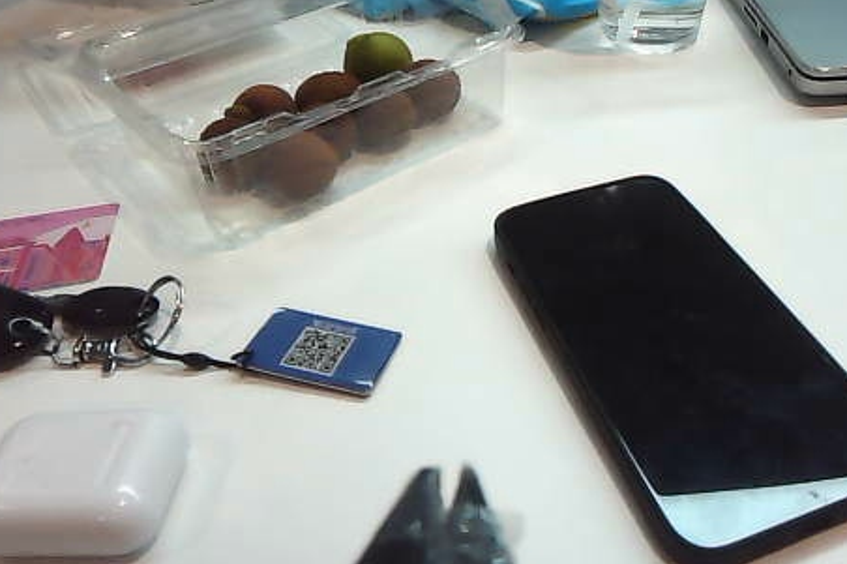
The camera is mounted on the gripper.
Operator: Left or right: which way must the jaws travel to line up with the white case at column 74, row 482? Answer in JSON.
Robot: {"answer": "left"}
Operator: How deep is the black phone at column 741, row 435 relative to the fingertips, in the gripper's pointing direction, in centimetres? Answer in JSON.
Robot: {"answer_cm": 12.1}
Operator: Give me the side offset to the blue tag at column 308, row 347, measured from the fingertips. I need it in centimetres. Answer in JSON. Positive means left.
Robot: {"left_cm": 7.0}
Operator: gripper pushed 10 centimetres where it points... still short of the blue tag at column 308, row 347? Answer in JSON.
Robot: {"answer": true}
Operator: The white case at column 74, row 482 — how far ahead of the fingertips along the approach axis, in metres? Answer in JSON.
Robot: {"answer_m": 0.098}
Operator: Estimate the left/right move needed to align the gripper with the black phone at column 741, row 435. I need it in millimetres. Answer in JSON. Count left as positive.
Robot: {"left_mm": -72}
